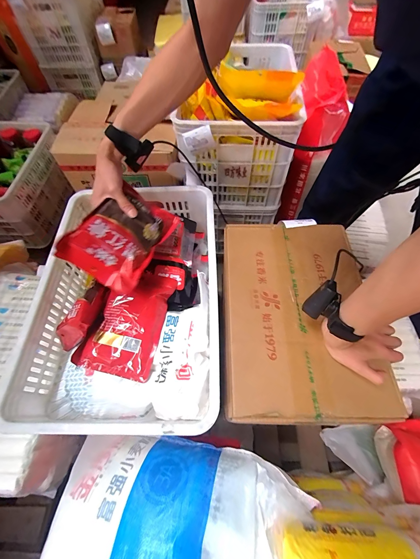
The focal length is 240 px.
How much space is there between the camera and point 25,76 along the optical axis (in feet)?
5.412

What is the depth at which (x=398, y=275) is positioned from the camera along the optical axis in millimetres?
280

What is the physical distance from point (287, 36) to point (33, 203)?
1.616 m

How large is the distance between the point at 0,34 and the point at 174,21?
1.123 meters

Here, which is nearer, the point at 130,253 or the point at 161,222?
the point at 130,253

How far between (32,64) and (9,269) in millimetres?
1894

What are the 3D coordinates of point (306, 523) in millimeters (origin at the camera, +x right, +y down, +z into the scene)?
(154, 389, 390)

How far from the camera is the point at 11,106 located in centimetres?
148.2

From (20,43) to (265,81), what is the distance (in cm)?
210.0

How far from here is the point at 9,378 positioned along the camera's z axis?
0.400 m

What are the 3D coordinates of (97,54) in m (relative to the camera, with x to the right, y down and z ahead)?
(-0.732, -1.468, 1.591)

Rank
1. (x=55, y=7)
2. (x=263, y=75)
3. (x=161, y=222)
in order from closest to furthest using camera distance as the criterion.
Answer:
(x=161, y=222) → (x=263, y=75) → (x=55, y=7)

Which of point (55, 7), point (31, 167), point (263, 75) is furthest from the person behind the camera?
point (55, 7)

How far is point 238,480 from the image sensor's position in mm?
437

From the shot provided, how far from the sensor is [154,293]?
543 millimetres

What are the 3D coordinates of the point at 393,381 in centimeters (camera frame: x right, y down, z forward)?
(32.4, 18.1, 43.2)

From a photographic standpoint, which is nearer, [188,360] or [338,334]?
[338,334]

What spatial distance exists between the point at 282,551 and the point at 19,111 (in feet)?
7.371

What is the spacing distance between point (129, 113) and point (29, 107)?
1.671 meters

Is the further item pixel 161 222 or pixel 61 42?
pixel 61 42

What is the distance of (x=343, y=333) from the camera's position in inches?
15.32

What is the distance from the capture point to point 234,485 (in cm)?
43.1

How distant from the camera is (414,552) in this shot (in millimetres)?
353
